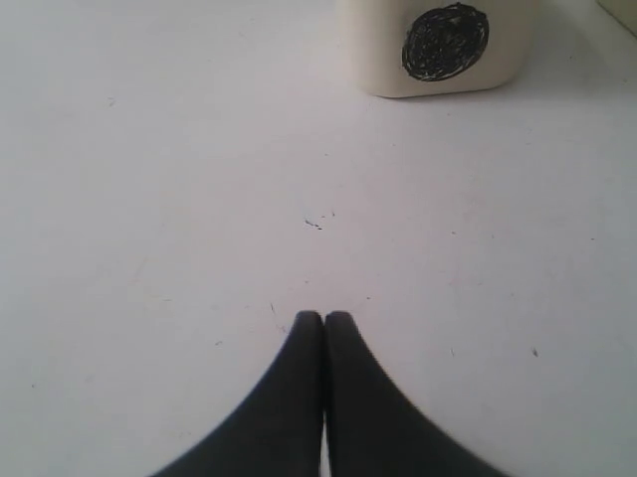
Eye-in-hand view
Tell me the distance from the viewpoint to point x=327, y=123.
Around 41.3 centimetres
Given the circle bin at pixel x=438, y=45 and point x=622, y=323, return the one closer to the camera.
Point x=622, y=323
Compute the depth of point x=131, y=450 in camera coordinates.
Around 22.0 centimetres
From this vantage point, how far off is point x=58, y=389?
Around 24.4 centimetres
